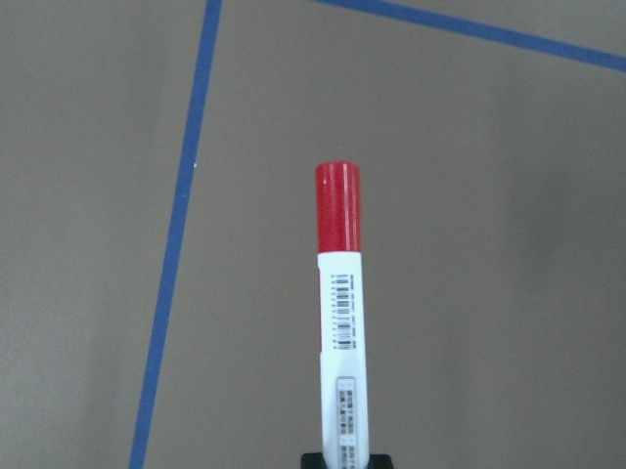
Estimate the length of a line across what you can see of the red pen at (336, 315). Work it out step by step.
Actual size: about 1.4 cm
Opposite edges: (320, 316), (364, 314)
Size in the image = sqrt((364 - 320)^2 + (316 - 314)^2) = 44 px
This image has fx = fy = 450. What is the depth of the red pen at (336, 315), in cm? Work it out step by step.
Depth = focal length * actual size / size in the image = 450 * 1.4 / 44 = 14.3 cm
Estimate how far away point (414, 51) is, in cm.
31.0
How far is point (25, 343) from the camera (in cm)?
31.6
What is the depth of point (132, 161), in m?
0.31
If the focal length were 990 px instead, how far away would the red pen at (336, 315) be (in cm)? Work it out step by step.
Depth = focal length * actual size / size in the image = 990 * 1.4 / 44 = 31.5 cm
